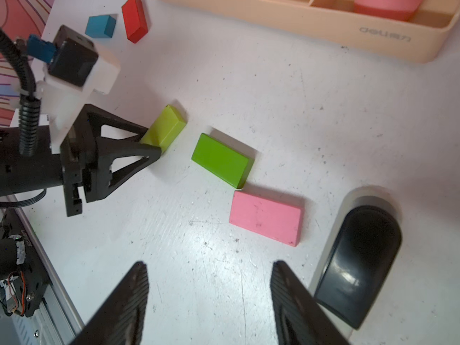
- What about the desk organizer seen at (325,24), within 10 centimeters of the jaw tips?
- no
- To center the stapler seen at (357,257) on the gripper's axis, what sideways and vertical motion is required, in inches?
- 3 inches to the right; 1 inch down
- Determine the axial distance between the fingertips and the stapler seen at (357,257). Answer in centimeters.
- 3 centimeters
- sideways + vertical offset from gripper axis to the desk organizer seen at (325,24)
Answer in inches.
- 3 inches to the right; 3 inches up
